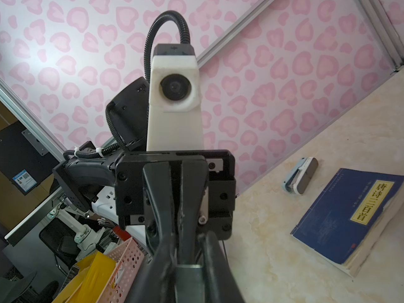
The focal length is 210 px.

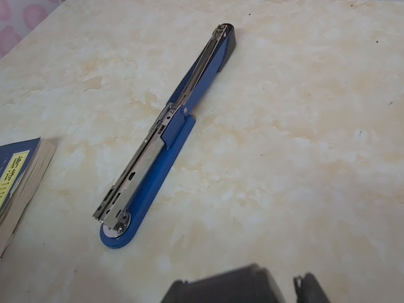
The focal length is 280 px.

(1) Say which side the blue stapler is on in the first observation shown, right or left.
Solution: right
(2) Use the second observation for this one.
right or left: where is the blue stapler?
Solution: left
